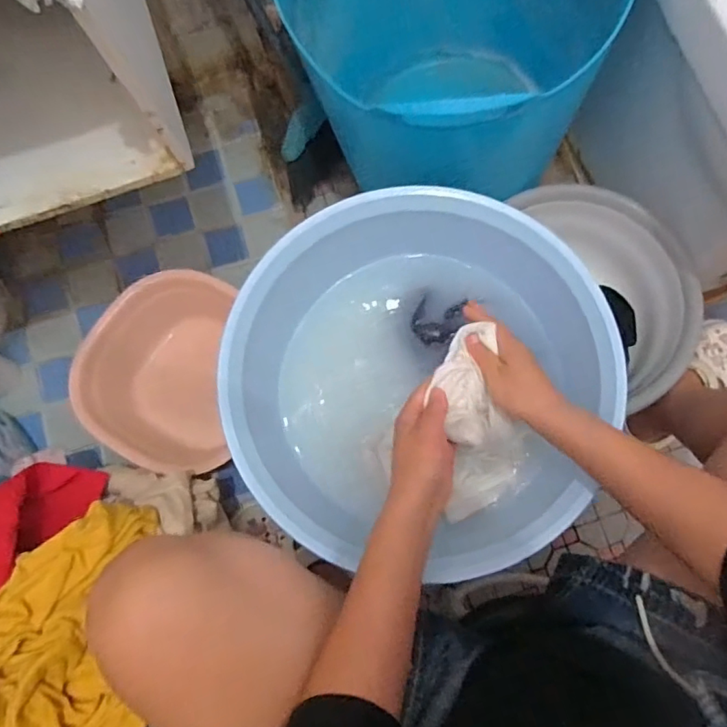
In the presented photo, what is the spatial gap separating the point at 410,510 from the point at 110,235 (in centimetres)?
78.7

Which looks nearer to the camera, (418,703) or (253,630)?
(253,630)

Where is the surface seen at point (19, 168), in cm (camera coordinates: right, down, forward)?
(-36.5, -20.6, 58.7)

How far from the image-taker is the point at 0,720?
0.483 metres

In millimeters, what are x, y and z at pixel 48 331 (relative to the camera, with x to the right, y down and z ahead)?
(-526, -50, 906)

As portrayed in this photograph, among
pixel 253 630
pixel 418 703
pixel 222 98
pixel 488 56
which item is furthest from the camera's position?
pixel 222 98

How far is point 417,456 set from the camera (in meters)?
0.412

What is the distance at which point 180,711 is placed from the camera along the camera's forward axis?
34.3 cm

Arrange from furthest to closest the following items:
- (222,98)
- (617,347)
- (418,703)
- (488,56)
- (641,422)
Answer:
1. (222,98)
2. (488,56)
3. (641,422)
4. (617,347)
5. (418,703)

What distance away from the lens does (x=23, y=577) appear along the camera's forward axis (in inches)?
21.42

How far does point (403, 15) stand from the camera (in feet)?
2.749

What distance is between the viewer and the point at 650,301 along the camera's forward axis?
2.574ft

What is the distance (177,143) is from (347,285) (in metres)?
0.230

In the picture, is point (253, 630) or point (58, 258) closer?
point (253, 630)

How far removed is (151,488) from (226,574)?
13.57 inches

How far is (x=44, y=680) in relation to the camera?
49.9 cm

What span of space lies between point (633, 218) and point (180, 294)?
2.291ft

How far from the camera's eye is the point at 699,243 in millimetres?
743

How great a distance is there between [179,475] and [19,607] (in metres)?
0.205

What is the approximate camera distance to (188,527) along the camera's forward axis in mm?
594

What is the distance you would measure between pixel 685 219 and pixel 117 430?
2.953 ft

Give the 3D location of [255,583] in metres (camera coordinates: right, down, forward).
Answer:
(-0.078, 0.163, 0.375)

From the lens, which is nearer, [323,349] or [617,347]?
[617,347]
